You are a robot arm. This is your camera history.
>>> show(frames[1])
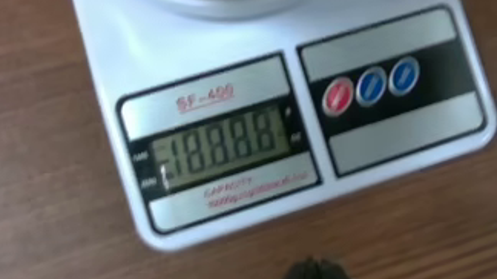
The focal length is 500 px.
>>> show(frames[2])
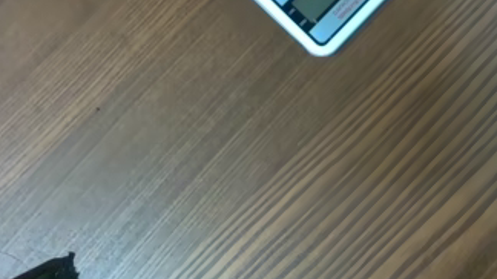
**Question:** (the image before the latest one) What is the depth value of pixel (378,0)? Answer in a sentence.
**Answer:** The depth of pixel (378,0) is 19.7 cm.

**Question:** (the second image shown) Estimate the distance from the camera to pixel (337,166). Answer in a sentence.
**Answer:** The distance between the lens and pixel (337,166) is 33.6 cm.

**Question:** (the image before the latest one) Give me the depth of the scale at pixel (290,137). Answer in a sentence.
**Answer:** In camera coordinates, the scale at pixel (290,137) has a depth of 19.7 cm.

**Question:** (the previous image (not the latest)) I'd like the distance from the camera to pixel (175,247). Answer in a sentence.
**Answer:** The depth at pixel (175,247) is 19.8 cm.

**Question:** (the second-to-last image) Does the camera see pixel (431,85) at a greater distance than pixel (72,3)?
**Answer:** no

